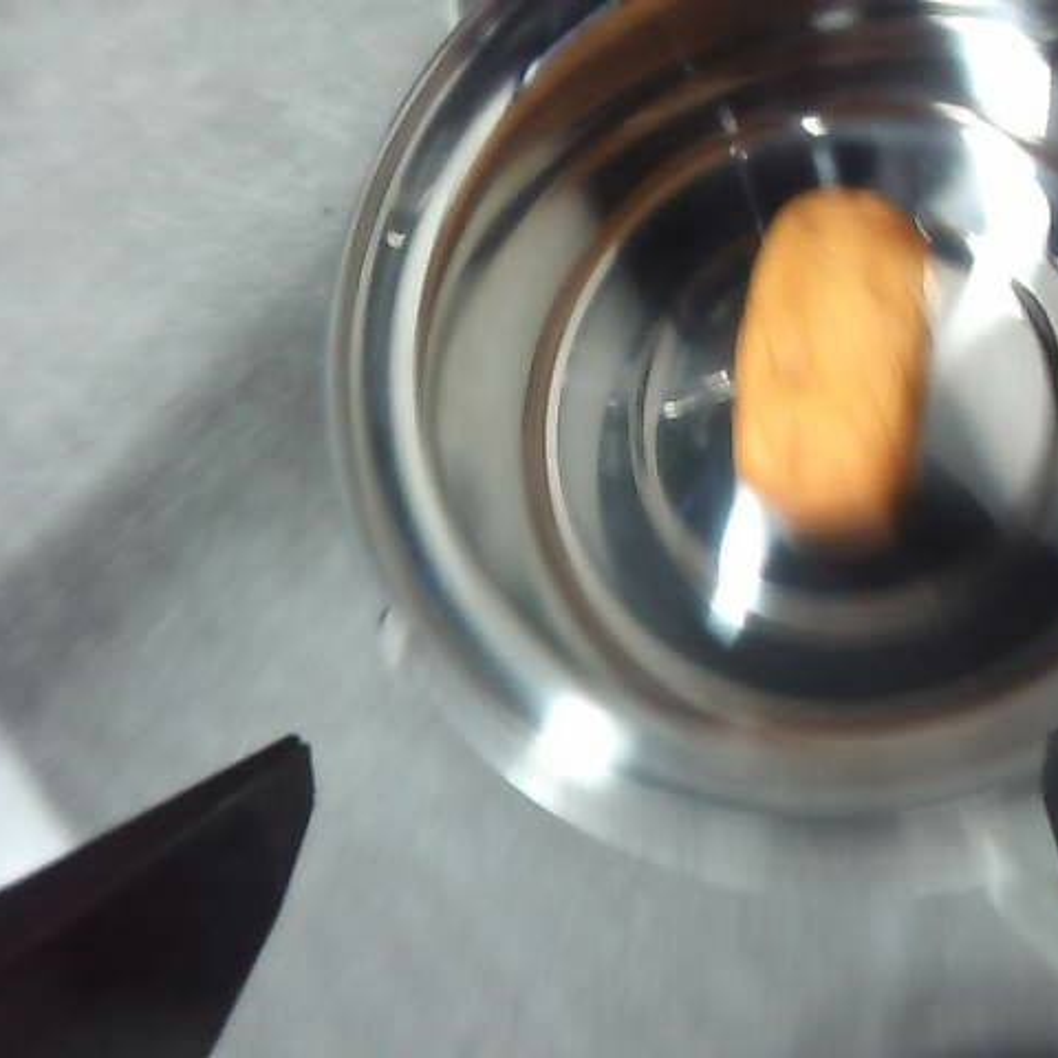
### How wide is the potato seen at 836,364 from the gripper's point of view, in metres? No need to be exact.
Around 0.05 m, I'd say.

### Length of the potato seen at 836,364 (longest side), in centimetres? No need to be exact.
About 10 cm.

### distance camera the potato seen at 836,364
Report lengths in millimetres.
Roughly 255 mm from the viewpoint.

